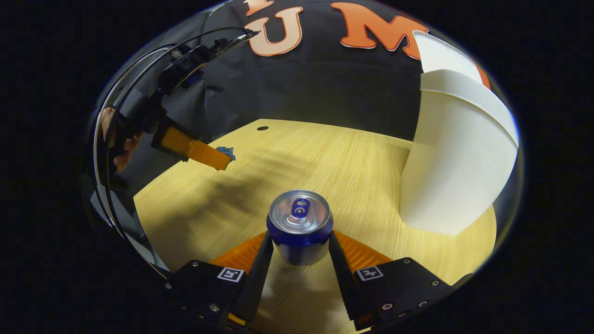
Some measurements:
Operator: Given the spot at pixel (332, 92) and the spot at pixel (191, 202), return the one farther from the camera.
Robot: the spot at pixel (332, 92)
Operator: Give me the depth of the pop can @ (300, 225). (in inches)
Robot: about 4 inches
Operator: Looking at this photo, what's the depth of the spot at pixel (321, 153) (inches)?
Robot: about 16 inches
